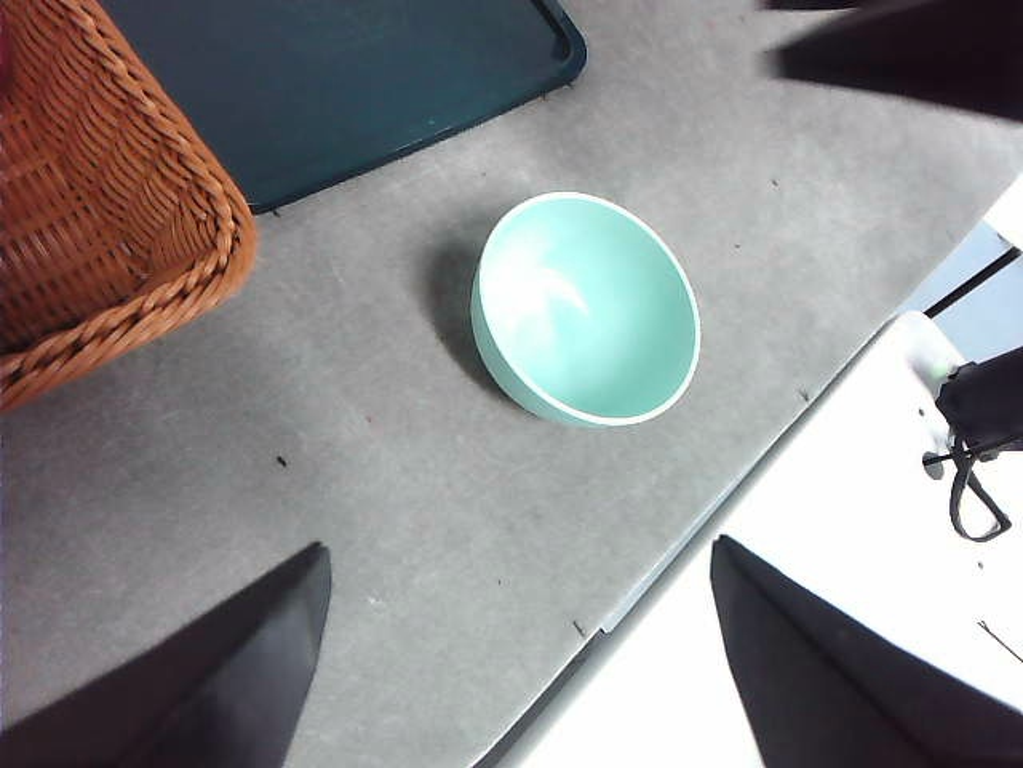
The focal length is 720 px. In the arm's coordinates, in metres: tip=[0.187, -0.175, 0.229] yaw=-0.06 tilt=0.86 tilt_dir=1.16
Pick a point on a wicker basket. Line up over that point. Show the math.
Wicker basket: at (130, 231)
Going straight down, the gripper lands at: (339, 657)
Error right in the image ≈ -0.108 m
Error up in the image ≈ 0.163 m
Image right, in the arm's axes = (cos(yaw), sin(yaw)) = (cos(-0.06), sin(-0.06)) = (0.998, -0.060)
Image up, in the arm's axes = (-sin(yaw), cos(yaw)) = (0.060, 0.998)
Move = error right × image right + error up × image up = -0.108 × (0.998, -0.060) + 0.163 × (0.060, 0.998) = (-0.098, 0.169) m
Target = tip + move = (0.187, -0.175) + (-0.098, 0.169) = (0.089, -0.006) m
Distance to move = √((-0.098)² + 0.169²) = 0.195 m
Lined up to begin with (within 0.02 m)? 0.195 ≥ 0.02, so no
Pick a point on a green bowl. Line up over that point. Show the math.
Green bowl: at (584, 304)
Going straight down, the gripper lands at: (339, 657)
Error right in the image ≈ 0.115 m
Error up in the image ≈ 0.189 m
Image right, in the arm's axes = (cos(yaw), sin(yaw)) = (cos(-0.06), sin(-0.06)) = (0.998, -0.060)
Image up, in the arm's axes = (-sin(yaw), cos(yaw)) = (0.060, 0.998)
Move = error right × image right + error up × image up = 0.115 × (0.998, -0.060) + 0.189 × (0.060, 0.998) = (0.126, 0.182) m
Target = tip + move = (0.187, -0.175) + (0.126, 0.182) = (0.313, 0.007) m
Distance to move = √(0.126² + 0.182²) = 0.221 m
Lined up to begin with (within 0.02 m)? 0.221 ≥ 0.02, so no
